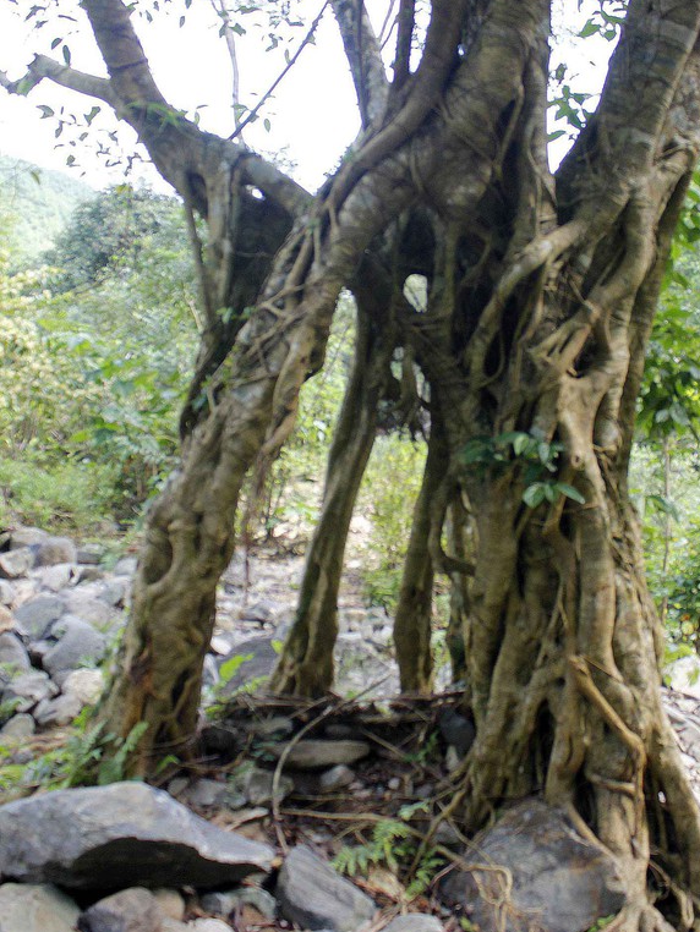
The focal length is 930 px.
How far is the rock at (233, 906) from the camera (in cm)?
300.2
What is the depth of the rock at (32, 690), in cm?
512.9
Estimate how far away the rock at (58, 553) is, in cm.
800.8
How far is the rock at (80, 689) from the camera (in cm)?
509.8
